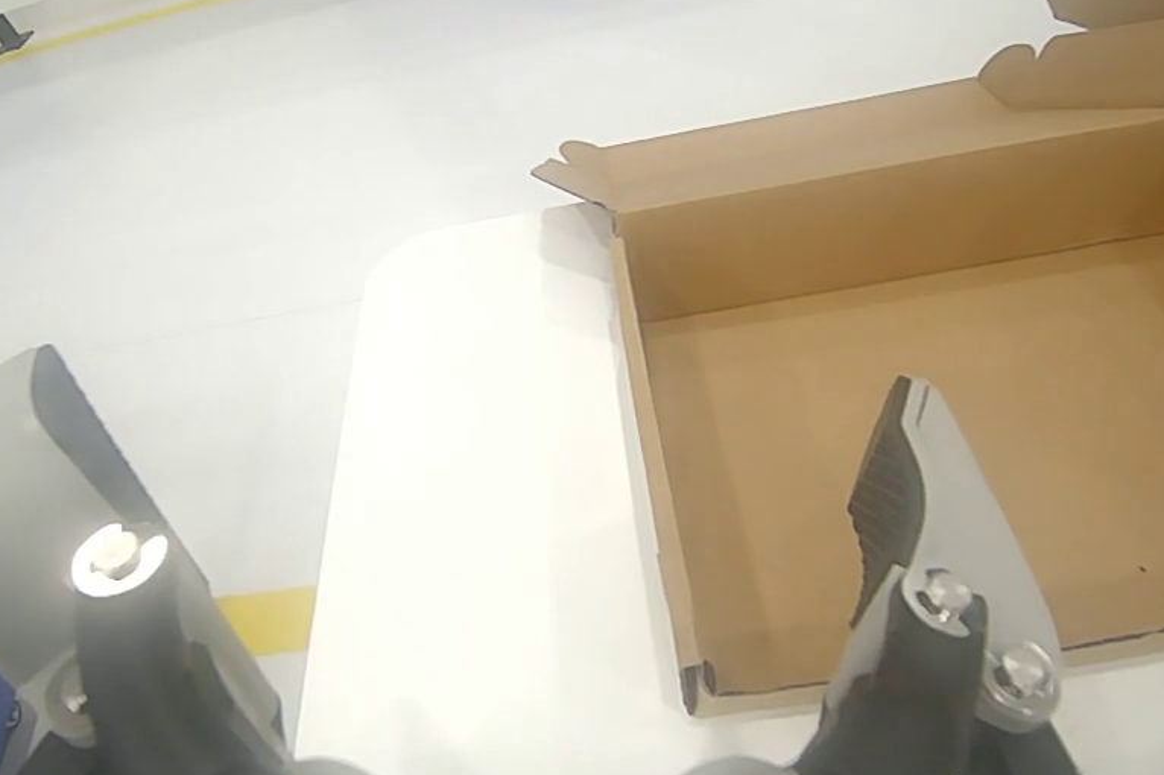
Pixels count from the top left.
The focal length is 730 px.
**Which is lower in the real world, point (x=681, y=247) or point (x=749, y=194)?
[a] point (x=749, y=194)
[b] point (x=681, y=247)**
b

